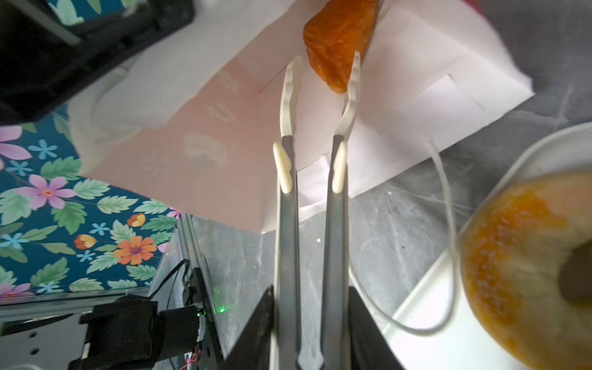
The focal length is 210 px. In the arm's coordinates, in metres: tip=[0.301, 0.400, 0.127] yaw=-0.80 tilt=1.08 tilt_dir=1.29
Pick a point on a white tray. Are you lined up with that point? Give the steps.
White tray: pixel (463, 347)
Going straight down, the gripper lands at: (400, 286)
Error right in the image ≈ 0.035 m
Error up in the image ≈ -0.033 m
Image right, in the arm's axes = (cos(yaw), sin(yaw)) = (cos(-0.80), sin(-0.80)) = (0.697, -0.717)
Image up, in the arm's axes = (-sin(yaw), cos(yaw)) = (0.717, 0.697)
Move = error right * image right + error up * image up = 0.035 * (0.697, -0.717) + (-0.033) * (0.717, 0.697) = (0.001, -0.048) m
Goal = tip + move = (0.301, 0.400) + (0.001, -0.048) = (0.302, 0.352) m
Distance to move = sqrt(0.001^2 + (-0.048)^2) = 0.048 m
Lined up (within 0.02 m)? 0.048 >= 0.02, so no
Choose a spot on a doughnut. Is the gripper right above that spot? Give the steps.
Doughnut: pixel (527, 232)
Going straight down, the gripper lands at: (400, 286)
Error right in the image ≈ 0.082 m
Error up in the image ≈ 0.026 m
Image right, in the arm's axes = (cos(yaw), sin(yaw)) = (cos(-0.80), sin(-0.80)) = (0.697, -0.717)
Image up, in the arm's axes = (-sin(yaw), cos(yaw)) = (0.717, 0.697)
Move = error right * image right + error up * image up = 0.082 * (0.697, -0.717) + 0.026 * (0.717, 0.697) = (0.076, -0.041) m
Goal = tip + move = (0.301, 0.400) + (0.076, -0.041) = (0.377, 0.359) m
Distance to move = sqrt(0.076^2 + (-0.041)^2) = 0.086 m
Lined up (within 0.02 m)? 0.086 >= 0.02, so no
